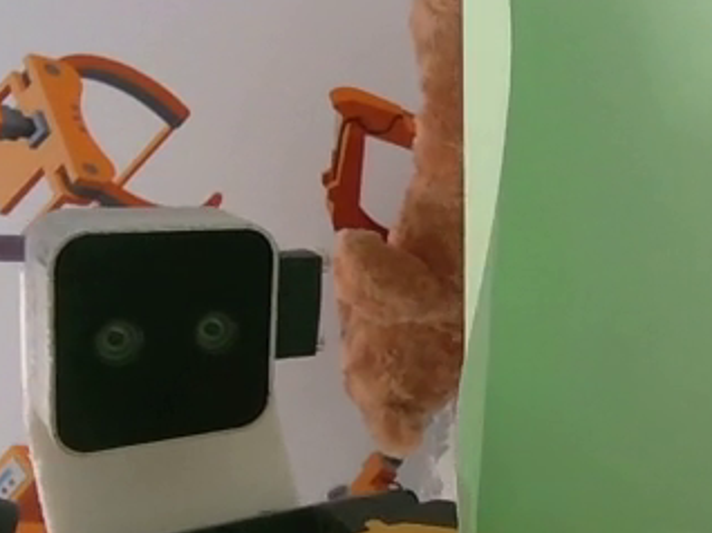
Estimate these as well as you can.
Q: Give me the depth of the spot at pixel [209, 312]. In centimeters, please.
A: roughly 17.6 centimeters
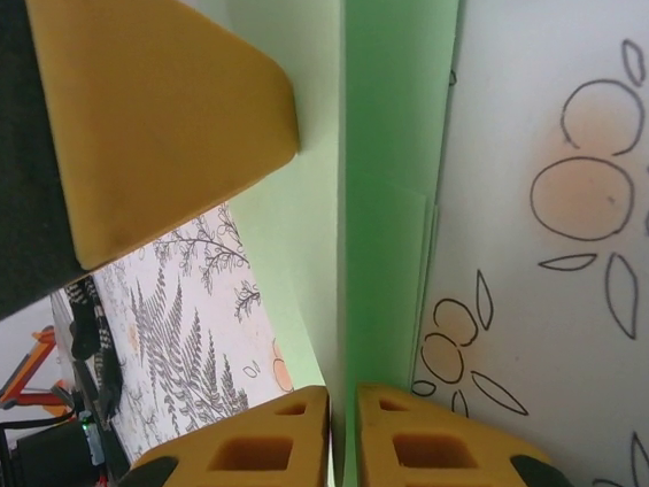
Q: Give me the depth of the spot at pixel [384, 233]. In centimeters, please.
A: roughly 8.0 centimeters
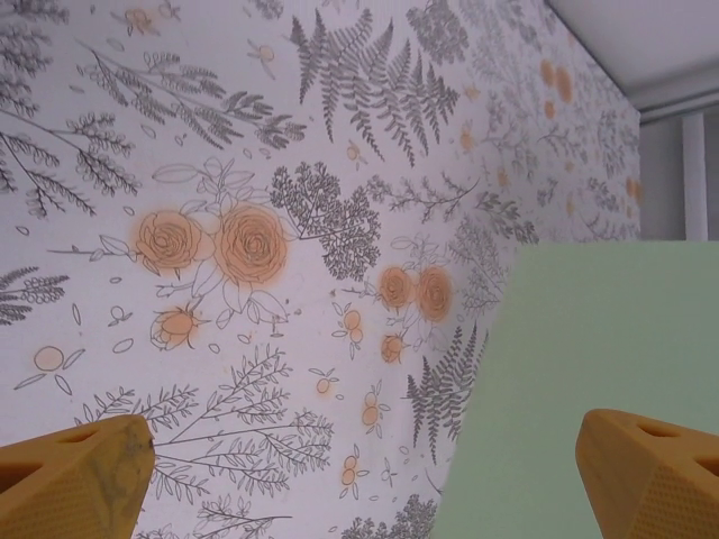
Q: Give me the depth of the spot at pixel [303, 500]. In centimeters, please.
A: roughly 23.9 centimeters
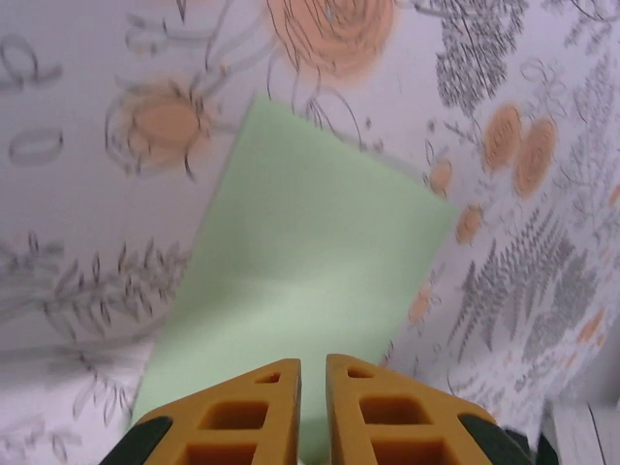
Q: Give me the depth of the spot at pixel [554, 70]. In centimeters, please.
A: roughly 17.2 centimeters
